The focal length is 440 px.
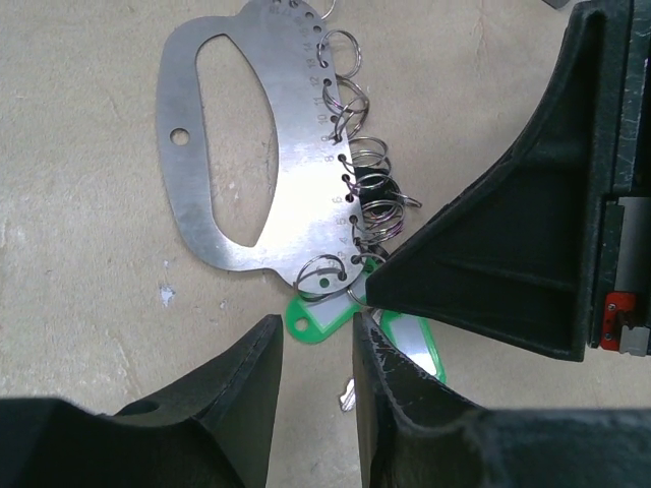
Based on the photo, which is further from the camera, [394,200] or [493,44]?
[493,44]

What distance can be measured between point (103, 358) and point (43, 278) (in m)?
0.038

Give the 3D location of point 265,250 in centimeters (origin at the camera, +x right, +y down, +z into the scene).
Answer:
(-2.5, 0.3, 18.7)

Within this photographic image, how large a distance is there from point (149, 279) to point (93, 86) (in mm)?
85

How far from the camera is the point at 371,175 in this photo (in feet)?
0.668

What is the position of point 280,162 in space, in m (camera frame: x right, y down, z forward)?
(-0.020, -0.037, 0.200)

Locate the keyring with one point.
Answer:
(305, 193)

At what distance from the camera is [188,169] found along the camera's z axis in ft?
0.617

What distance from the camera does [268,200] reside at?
196mm

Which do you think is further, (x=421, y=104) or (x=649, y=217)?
(x=421, y=104)

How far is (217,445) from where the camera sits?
6.4 cm

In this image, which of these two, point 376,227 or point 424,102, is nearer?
point 376,227

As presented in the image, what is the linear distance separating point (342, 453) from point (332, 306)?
0.200ft

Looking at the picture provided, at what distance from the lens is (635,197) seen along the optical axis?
4.46 inches

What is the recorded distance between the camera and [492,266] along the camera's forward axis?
14.3cm

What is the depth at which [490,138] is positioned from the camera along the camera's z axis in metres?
0.235

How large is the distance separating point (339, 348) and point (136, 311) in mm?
83

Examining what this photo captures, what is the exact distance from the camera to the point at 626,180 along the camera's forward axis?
108mm
